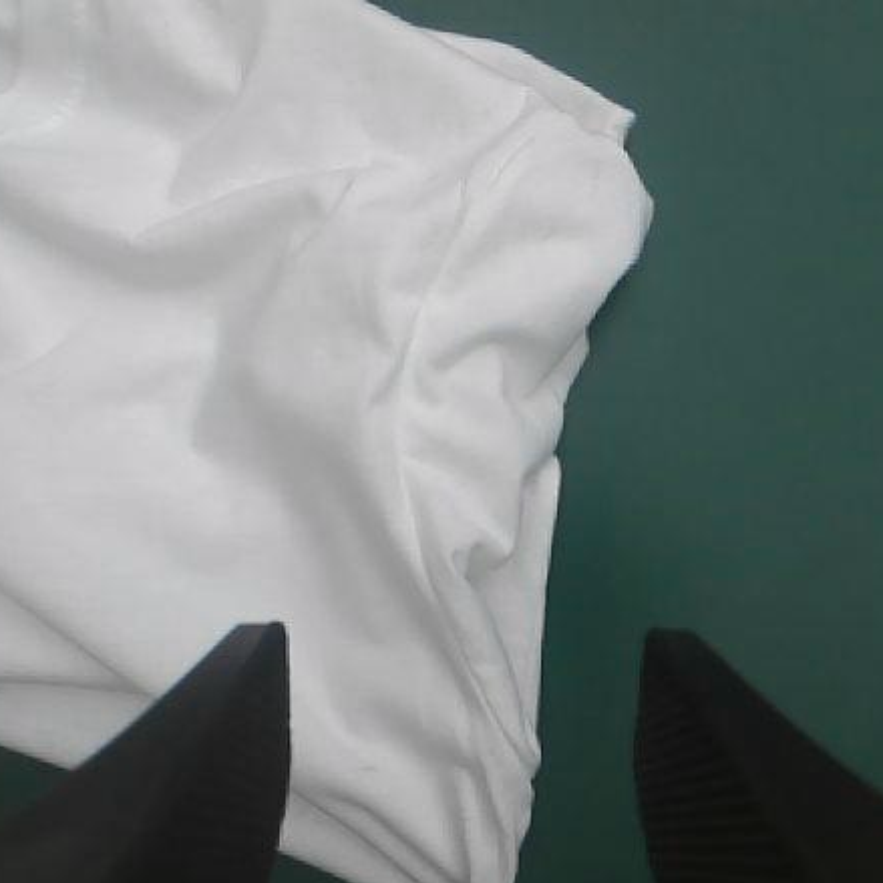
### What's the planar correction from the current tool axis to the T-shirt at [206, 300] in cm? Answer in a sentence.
The offset is 8.2cm left and 0.0cm up.

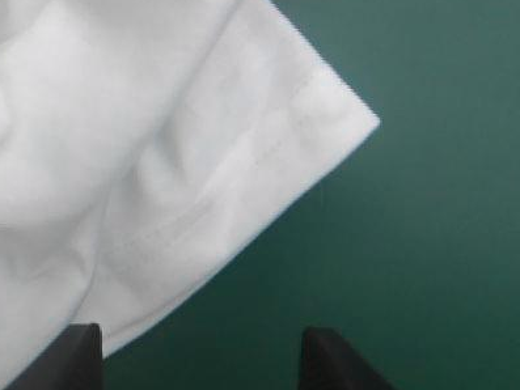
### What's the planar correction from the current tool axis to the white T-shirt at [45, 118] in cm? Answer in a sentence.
The offset is 3.7cm left and 3.7cm up.

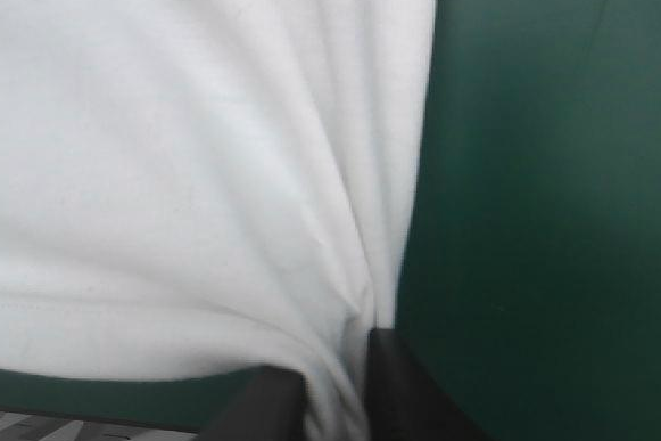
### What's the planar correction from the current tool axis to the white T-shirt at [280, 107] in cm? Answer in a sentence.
The offset is 1.6cm left and 4.9cm up.

